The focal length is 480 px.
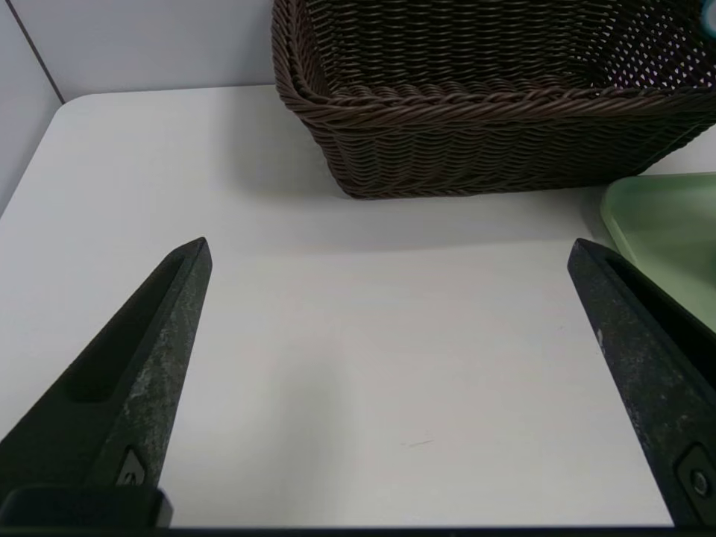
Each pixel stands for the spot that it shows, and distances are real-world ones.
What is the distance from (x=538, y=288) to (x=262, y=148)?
0.763 feet

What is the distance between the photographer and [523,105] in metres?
0.25

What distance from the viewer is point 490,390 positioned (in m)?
0.26

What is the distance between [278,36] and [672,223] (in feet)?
0.95

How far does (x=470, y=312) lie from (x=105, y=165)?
0.30 metres

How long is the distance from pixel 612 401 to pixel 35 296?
1.137ft

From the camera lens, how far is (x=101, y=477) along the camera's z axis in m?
0.06

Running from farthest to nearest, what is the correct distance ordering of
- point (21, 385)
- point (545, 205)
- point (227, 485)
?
1. point (545, 205)
2. point (21, 385)
3. point (227, 485)

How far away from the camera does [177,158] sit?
0.38 meters

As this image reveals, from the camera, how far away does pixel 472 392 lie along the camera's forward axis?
0.26 m

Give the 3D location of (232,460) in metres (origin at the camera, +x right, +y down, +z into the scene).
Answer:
(-0.063, 0.096, 0.240)

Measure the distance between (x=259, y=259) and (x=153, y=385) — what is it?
237 mm

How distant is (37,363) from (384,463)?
20.4 cm

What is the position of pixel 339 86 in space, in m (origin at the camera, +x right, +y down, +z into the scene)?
(-0.016, -0.157, 0.411)

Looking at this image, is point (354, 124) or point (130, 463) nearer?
point (130, 463)

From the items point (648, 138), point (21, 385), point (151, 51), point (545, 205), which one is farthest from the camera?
point (151, 51)

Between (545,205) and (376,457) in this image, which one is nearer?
(376,457)

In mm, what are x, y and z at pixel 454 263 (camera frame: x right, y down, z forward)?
(62, -3, 314)

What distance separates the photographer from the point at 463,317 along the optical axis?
290mm

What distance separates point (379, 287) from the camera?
0.30 m

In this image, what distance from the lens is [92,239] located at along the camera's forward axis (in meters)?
0.33

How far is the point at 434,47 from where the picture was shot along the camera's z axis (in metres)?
0.40

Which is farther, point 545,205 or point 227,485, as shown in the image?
point 545,205
